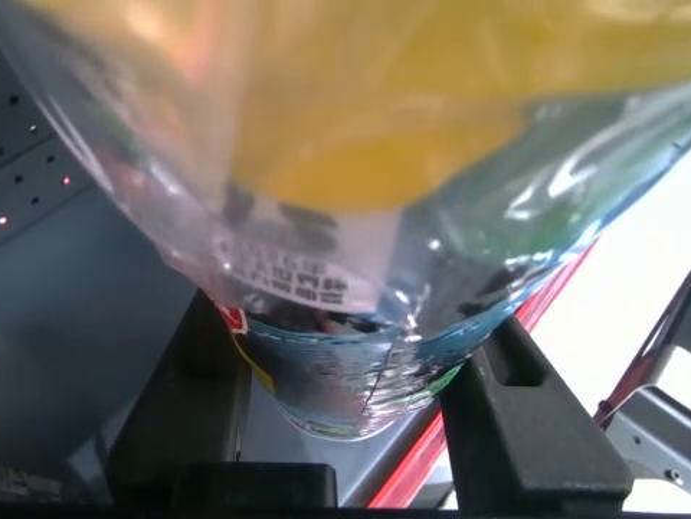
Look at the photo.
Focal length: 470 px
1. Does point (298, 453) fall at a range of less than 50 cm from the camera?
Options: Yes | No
Yes
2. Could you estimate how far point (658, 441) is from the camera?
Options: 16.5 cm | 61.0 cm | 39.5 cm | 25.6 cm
39.5 cm
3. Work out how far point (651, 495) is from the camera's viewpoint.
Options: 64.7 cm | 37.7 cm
37.7 cm
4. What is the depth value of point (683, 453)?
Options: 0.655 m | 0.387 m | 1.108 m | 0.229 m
0.387 m
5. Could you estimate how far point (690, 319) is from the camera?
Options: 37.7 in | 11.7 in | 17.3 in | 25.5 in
17.3 in
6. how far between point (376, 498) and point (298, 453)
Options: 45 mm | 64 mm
45 mm
